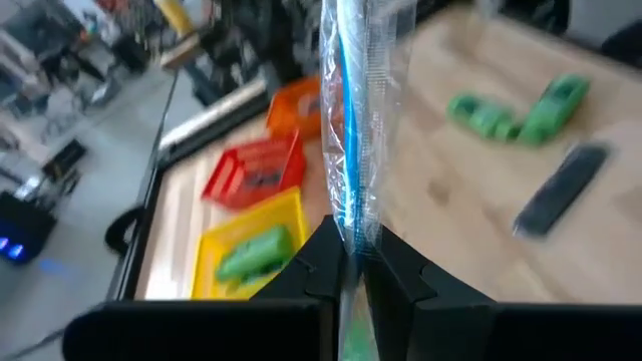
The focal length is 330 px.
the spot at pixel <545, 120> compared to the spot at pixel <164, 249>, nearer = The spot at pixel <545, 120>.
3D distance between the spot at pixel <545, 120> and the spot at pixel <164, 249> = 71 cm.
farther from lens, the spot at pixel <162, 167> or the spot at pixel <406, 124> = The spot at pixel <162, 167>.
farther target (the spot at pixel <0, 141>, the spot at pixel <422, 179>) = The spot at pixel <0, 141>.
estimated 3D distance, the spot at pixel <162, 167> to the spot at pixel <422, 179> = 77 cm.
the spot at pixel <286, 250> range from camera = 46 cm.
